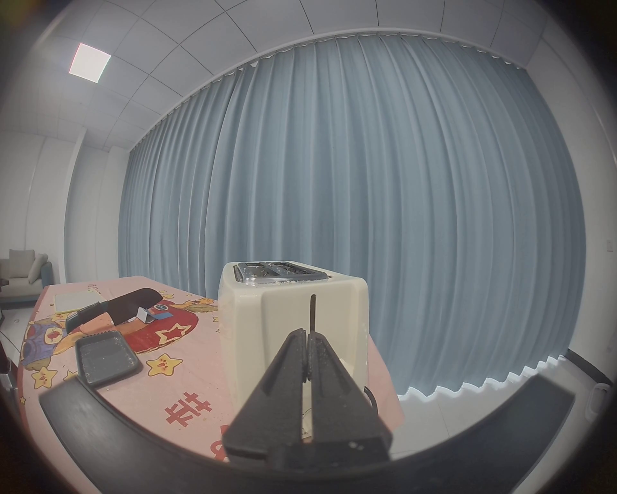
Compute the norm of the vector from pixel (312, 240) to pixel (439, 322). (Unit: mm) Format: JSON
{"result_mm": 790}

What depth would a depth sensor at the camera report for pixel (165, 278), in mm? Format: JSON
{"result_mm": 1360}

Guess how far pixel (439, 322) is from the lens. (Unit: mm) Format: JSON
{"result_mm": 669}

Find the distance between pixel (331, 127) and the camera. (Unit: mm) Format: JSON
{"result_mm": 816}

